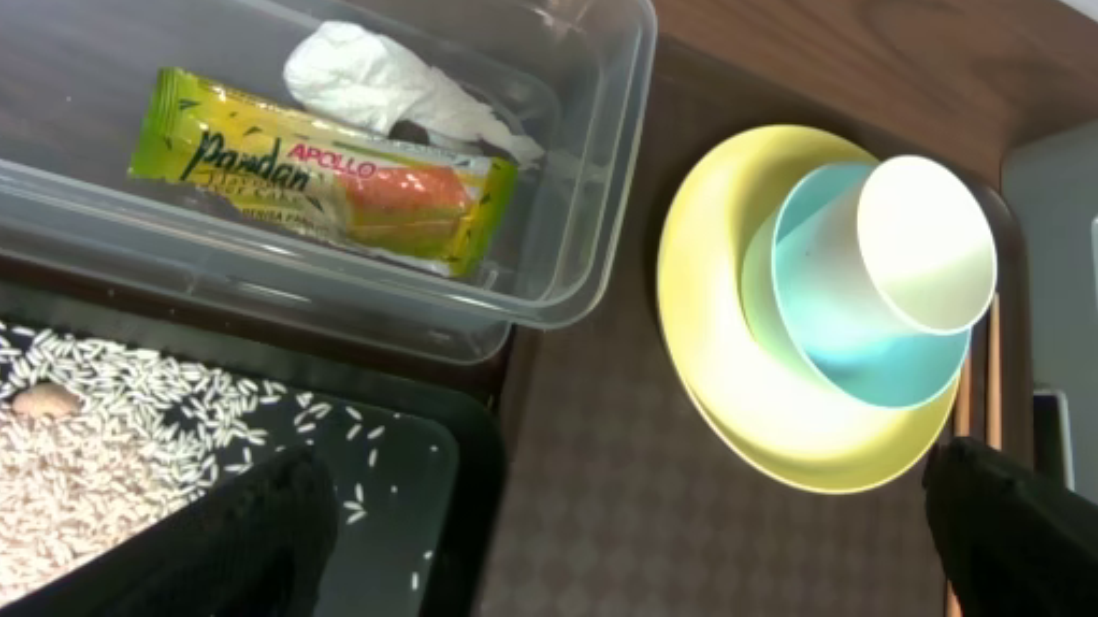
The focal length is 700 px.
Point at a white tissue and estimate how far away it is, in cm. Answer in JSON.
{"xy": [398, 87], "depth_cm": 28.2}
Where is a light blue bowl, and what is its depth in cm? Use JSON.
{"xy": [862, 368], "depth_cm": 33.3}
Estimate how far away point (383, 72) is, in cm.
28.0
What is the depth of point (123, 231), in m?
0.234
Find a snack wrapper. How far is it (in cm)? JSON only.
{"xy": [321, 166], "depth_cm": 26.9}
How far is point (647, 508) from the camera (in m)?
0.305
